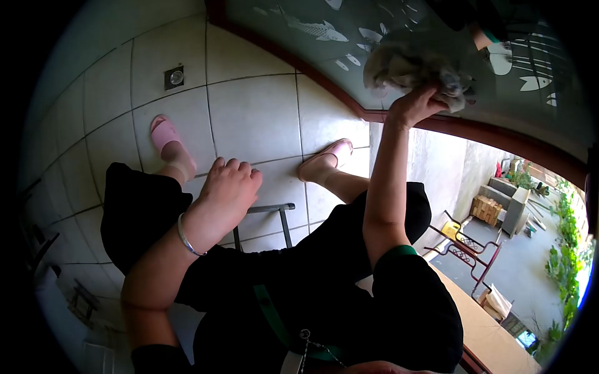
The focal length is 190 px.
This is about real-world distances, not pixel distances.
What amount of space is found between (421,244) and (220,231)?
5.240 feet

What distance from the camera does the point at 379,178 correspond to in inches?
13.76

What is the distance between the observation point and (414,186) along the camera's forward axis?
0.444 meters

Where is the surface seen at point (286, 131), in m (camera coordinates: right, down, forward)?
(-0.080, -0.216, 0.661)

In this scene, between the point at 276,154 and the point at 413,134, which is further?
the point at 413,134

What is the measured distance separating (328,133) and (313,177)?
0.673 ft

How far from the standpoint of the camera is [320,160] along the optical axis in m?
0.687

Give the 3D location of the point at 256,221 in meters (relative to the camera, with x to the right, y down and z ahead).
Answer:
(-0.203, 0.117, 0.731)

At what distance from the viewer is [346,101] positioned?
0.685 m

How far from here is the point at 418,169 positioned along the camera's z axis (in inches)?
39.55

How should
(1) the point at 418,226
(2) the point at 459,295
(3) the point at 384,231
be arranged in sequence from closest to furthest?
(3) the point at 384,231, (1) the point at 418,226, (2) the point at 459,295

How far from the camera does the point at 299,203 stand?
0.788 metres

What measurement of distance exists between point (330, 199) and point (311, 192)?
95 millimetres

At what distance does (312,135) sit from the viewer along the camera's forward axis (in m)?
0.704

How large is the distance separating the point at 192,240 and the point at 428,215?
0.495 meters

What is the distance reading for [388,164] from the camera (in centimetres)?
33.4

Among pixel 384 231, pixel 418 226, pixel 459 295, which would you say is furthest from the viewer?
pixel 459 295

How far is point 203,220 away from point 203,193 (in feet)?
0.139

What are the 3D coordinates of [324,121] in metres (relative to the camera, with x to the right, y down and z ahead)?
(0.063, -0.270, 0.705)

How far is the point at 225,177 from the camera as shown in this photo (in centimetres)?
24.5

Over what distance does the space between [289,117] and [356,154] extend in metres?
0.312

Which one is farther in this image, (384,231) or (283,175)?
(283,175)
